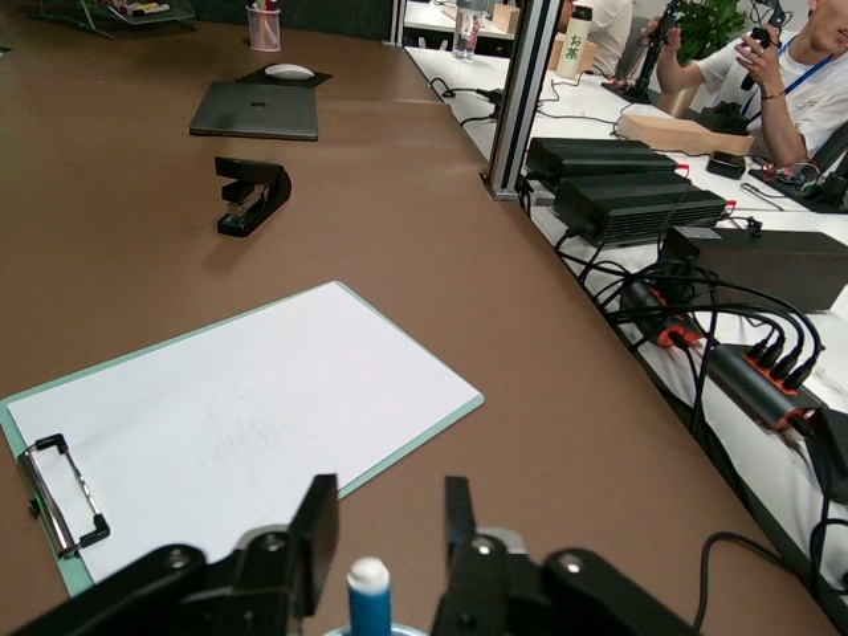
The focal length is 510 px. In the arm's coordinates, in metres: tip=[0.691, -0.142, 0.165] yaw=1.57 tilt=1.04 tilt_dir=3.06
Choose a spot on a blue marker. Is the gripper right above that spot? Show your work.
Blue marker: at (370, 596)
Going straight down, the gripper lands at: (385, 561)
Offset right in the image ≈ -0.005 m
Offset up in the image ≈ -0.011 m
Image right, in the arm's axes = (cos(yaw), sin(yaw)) = (cos(1.57), sin(1.57)) = (0.001, 1.000)
Image up, in the arm's axes = (-sin(yaw), cos(yaw)) = (-1.000, 0.001)
Move = offset right × image right + offset up × image up = -0.005 × (0.001, 1.000) + (-0.011) × (-1.000, 0.001) = (0.011, -0.005) m
Goal = tip + move = (0.691, -0.142) + (0.011, -0.005) = (0.702, -0.147) m
Distance to move = √(0.011² + (-0.005)²) = 0.012 m
Lined up (within 0.02 m)? 0.012 < 0.02, so yes
